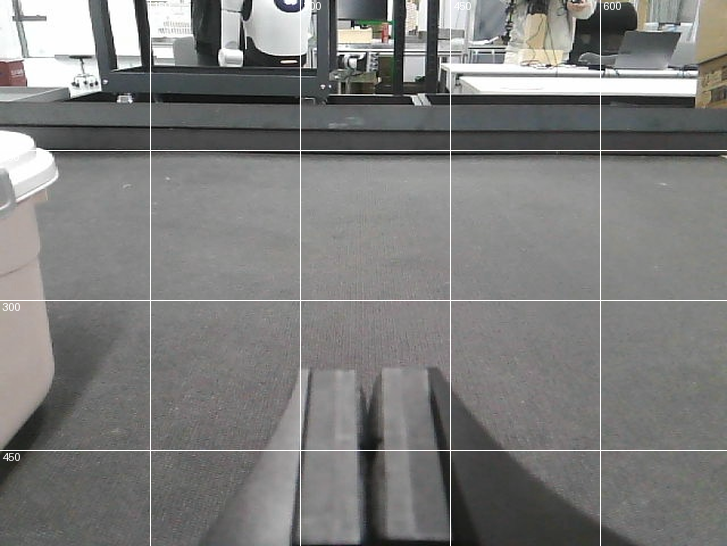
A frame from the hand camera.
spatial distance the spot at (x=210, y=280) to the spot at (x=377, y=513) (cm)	44.6
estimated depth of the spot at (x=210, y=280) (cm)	50.1
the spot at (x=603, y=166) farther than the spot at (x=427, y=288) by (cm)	40.7
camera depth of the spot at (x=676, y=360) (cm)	38.5
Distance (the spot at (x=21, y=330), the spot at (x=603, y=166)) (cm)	83.7
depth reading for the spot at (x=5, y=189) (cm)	25.5
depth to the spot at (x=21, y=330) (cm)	29.7
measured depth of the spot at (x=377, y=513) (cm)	7.7
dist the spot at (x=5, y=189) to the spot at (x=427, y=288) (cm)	32.3
